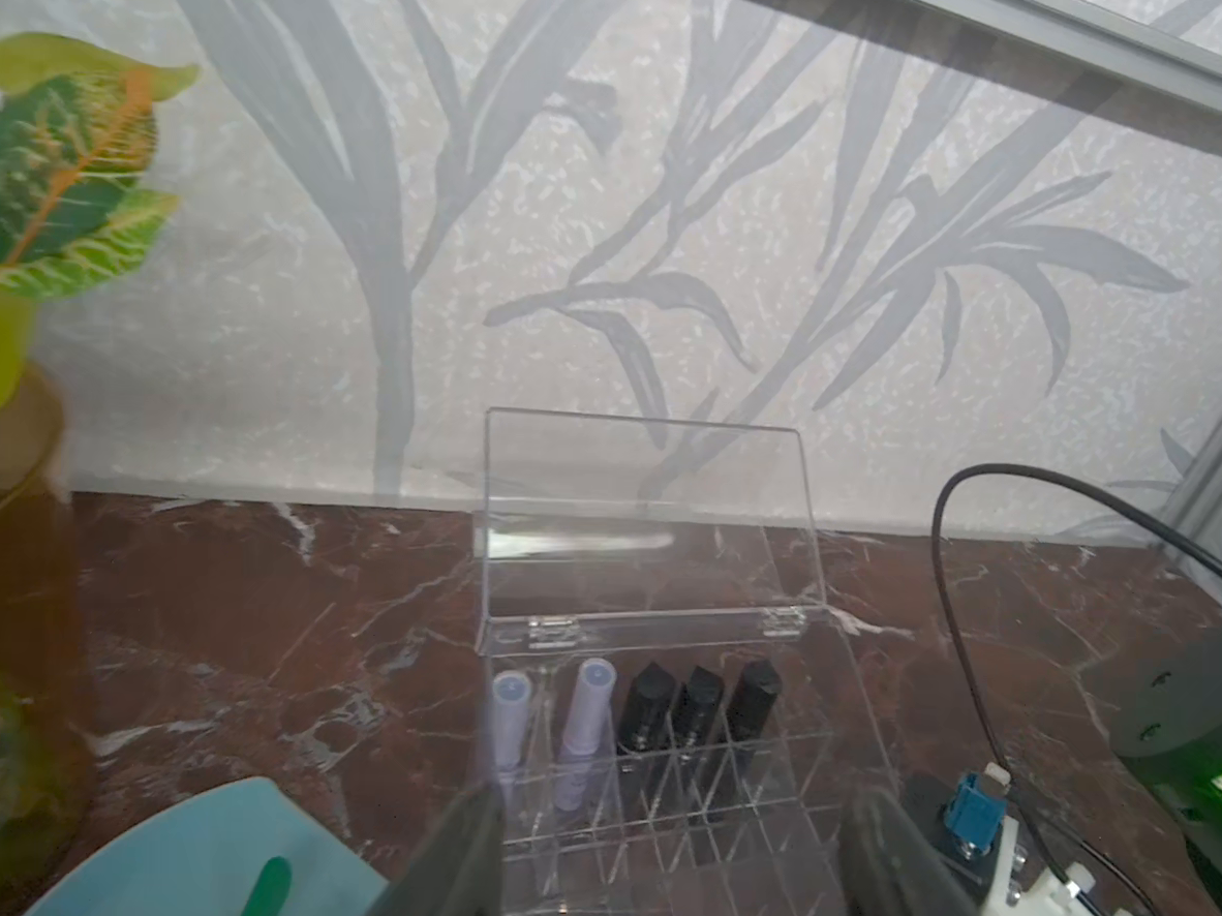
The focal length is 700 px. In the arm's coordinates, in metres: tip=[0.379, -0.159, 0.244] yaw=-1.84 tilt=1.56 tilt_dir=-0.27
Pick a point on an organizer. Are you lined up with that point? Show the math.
Organizer: at (697, 837)
Going straight down, the gripper lands: below the picture
Offset right in the picture ≈ 0.074 m
Offset up in the picture ≈ 0.157 m
Picture right, in the arm's axes = (cos(yaw), sin(yaw)) = (cos(-1.84), sin(-1.84)) = (-0.266, -0.964)
Picture up, in the arm's axes = (-sin(yaw), cos(yaw)) = (0.964, -0.266)
Move = offset right × picture right + offset up × picture up = 0.074 × (-0.266, -0.964) + 0.157 × (0.964, -0.266) = (0.132, -0.113) m
Goal = tip + move = (0.379, -0.159) + (0.132, -0.113) = (0.511, -0.272) m
Distance to move = √(0.132² + (-0.113)²) = 0.174 m
Lined up (within 0.02 m)? 0.174 ≥ 0.02, so no
